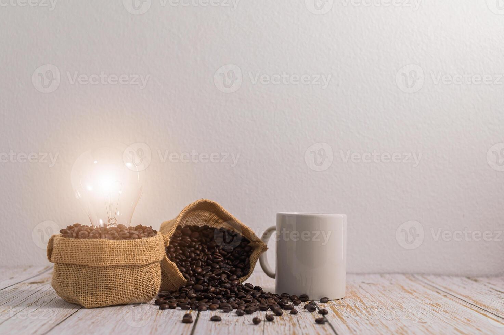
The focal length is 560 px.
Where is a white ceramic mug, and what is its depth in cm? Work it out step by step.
Pixel: (308, 255)
Endpoints: (298, 212), (319, 299)
Size in pixels = √((319 - 298)² + (299 - 212)²) = 89 px
Actual size ≈ 9.4 cm
Distance from the camera = focal length · actual size / size in pixels = 560 · 9.4 / 89 = 59.1 cm
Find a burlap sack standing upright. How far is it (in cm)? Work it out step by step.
Pixel: (106, 270)
Endpoints: (53, 270), (160, 270)
Size in pixels = 160 - 53 = 107 px
Actual size ≈ 10.5 cm
Distance from the camera = focal length · actual size / size in pixels = 560 · 10.5 / 107 = 55.0 cm
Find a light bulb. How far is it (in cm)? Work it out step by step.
Pixel: (108, 183)
Endpoints: (107, 141), (110, 225)
Size in pixels = √((110 - 107)² + (225 - 141)²) = 84 px
Actual size ≈ 9.9 cm
Distance from the camera = focal length · actual size / size in pixels = 560 · 9.9 / 84 = 66.0 cm
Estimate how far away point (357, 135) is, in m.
0.764
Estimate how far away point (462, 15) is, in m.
0.774
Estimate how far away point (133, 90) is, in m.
0.760
